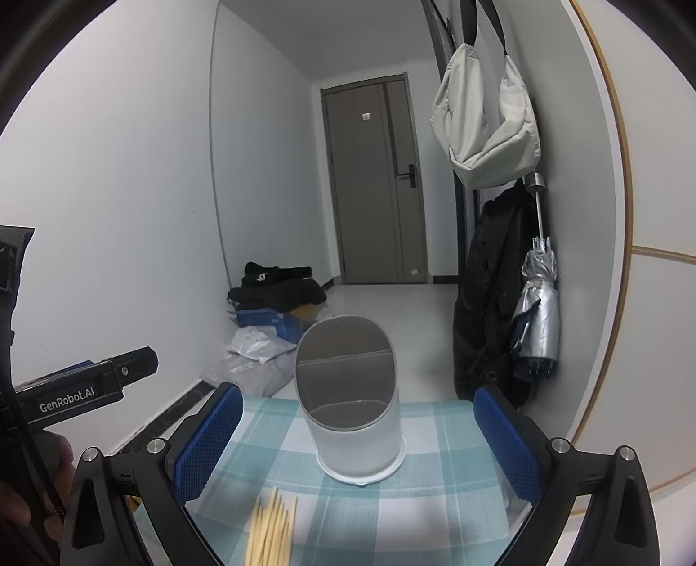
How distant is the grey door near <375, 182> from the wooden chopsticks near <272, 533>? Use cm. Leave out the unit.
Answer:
253.8
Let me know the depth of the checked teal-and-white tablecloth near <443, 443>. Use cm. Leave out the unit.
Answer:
30.5
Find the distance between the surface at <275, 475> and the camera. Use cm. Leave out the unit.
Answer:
28.3
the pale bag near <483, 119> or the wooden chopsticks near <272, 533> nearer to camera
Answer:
wooden chopsticks
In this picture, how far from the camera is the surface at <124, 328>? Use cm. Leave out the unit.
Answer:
79.0
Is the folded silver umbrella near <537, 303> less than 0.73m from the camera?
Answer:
Yes
